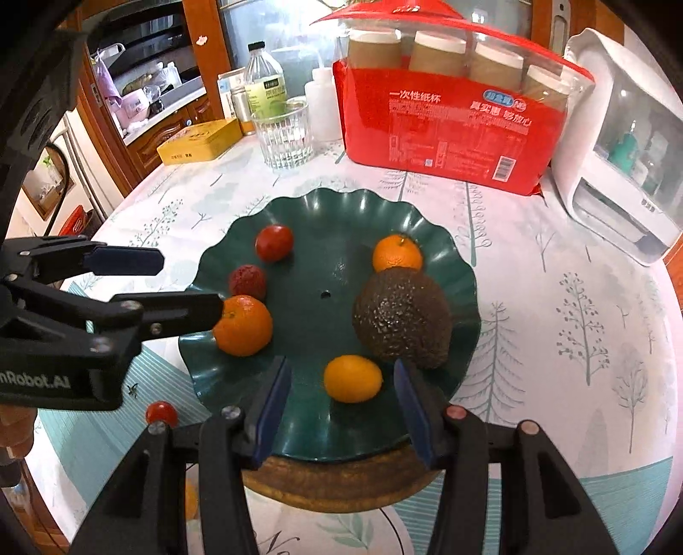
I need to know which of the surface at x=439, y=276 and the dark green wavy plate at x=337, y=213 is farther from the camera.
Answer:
The dark green wavy plate at x=337, y=213.
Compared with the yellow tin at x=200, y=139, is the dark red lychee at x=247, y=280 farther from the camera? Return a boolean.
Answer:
False
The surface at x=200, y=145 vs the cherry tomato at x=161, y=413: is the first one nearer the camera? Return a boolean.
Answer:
False
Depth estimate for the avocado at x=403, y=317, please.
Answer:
Approx. 14.5cm.
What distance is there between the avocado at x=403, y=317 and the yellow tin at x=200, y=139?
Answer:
Approx. 46.5cm.
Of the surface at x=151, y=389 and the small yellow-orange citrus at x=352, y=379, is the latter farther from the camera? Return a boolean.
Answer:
False
